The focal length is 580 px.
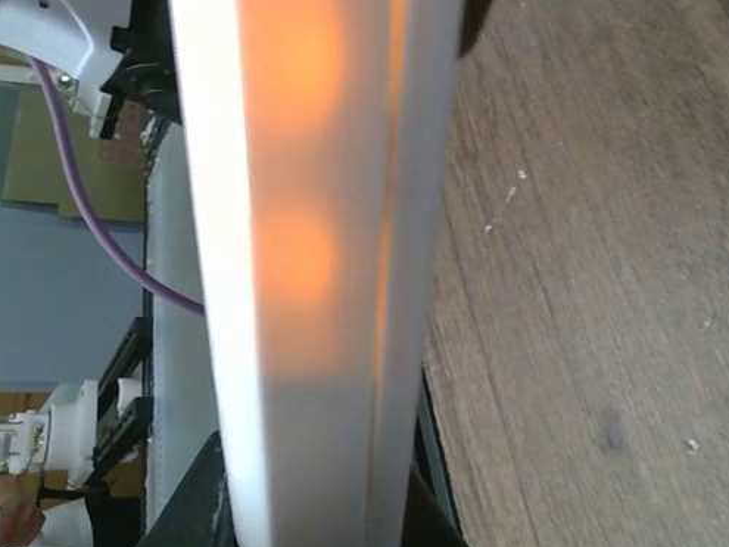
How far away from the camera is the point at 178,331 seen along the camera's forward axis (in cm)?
66.5

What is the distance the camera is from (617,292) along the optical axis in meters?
0.211

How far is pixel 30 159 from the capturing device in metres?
3.369

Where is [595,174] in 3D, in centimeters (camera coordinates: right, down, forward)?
(8.8, -3.8, 22.3)

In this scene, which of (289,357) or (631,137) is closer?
(289,357)

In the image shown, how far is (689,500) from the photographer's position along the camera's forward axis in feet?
0.601

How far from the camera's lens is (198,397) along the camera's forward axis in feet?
1.908

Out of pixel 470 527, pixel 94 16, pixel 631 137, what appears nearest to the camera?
pixel 631 137

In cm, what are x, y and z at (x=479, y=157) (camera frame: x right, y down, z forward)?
(5.5, -5.6, 27.7)

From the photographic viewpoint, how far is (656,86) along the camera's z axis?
20.6 cm

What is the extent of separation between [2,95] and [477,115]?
4059mm

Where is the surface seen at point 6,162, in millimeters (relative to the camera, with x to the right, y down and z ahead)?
(-2170, -669, 3304)

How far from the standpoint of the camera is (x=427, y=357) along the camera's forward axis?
0.292 metres

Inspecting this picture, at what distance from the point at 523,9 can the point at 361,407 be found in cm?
25.9

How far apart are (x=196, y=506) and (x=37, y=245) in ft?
11.704

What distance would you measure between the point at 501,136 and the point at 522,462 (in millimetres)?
142

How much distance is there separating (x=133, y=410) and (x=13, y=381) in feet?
8.503

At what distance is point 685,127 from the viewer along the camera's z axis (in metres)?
0.196

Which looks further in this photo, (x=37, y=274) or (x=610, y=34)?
(x=37, y=274)

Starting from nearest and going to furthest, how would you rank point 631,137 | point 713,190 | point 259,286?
point 259,286
point 713,190
point 631,137

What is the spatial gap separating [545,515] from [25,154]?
12.811 ft

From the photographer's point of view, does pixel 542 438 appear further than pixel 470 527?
No

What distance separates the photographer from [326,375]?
50mm
